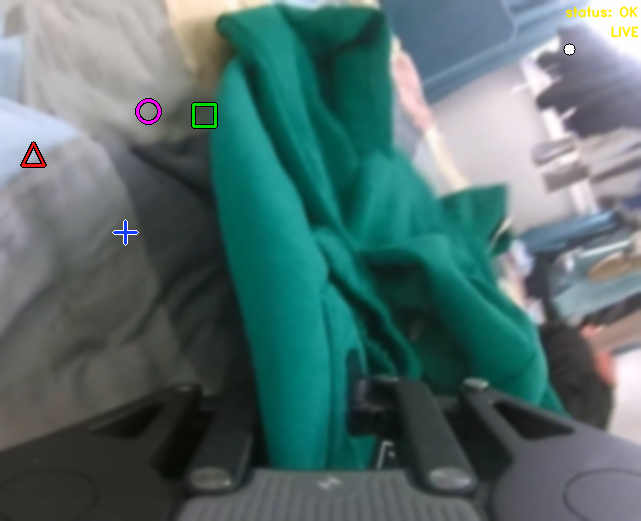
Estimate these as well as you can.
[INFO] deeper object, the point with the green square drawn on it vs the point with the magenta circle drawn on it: the point with the green square drawn on it
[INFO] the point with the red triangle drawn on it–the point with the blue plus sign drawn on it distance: 0.07 m
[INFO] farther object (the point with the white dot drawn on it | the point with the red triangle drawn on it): the point with the white dot drawn on it
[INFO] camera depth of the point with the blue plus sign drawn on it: 0.19 m
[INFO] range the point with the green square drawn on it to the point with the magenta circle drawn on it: 0.06 m
